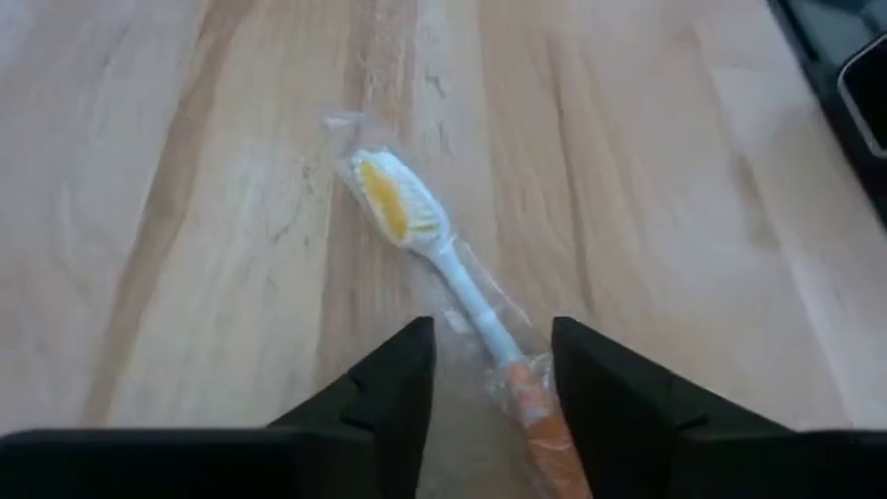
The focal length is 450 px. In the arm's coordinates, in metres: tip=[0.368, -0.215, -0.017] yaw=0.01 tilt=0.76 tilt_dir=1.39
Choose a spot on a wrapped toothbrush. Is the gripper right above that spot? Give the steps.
Wrapped toothbrush: at (444, 264)
Where the gripper would land: (488, 332)
Error right in the image ≈ -0.012 m
Error up in the image ≈ 0.015 m
Image right, in the arm's axes = (cos(yaw), sin(yaw)) = (cos(0.01), sin(0.01)) = (1.000, 0.010)
Image up, in the arm's axes = (-sin(yaw), cos(yaw)) = (-0.010, 1.000)
Move = error right × image right + error up × image up = -0.012 × (1.000, 0.010) + 0.015 × (-0.010, 1.000) = (-0.012, 0.015) m
Goal = tip + move = (0.368, -0.215) + (-0.012, 0.015) = (0.356, -0.200) m
Length of the move = √((-0.012)² + 0.015²) = 0.019 m
Lined up (within 0.02 m)? 0.019 < 0.02, so yes
